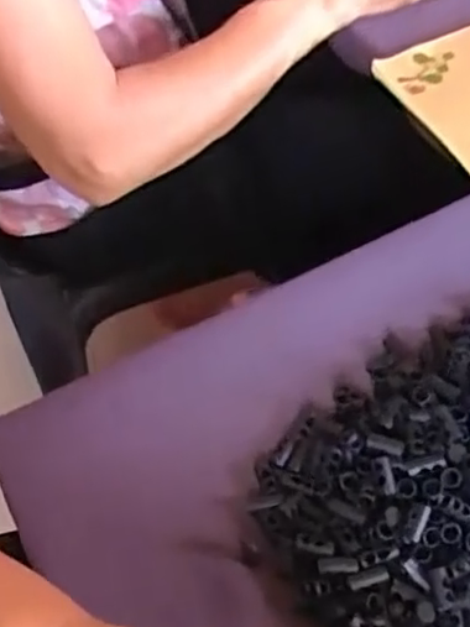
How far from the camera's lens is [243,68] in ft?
1.92

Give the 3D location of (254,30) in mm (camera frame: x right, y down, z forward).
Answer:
(18, -194, 596)

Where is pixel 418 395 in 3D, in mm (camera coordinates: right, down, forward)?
(90, 41, 355)

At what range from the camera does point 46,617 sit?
252 mm

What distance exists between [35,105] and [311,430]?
0.956ft

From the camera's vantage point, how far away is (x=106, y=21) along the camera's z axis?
701 mm

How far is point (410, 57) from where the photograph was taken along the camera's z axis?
0.58 metres

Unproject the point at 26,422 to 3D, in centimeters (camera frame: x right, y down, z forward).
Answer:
(-11.3, 6.3, 41.0)

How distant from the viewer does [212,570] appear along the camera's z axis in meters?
0.34

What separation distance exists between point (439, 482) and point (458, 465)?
13 millimetres

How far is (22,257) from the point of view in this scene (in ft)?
2.60

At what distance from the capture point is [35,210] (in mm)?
754

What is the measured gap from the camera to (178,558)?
34.7cm

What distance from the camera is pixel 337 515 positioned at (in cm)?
33.0
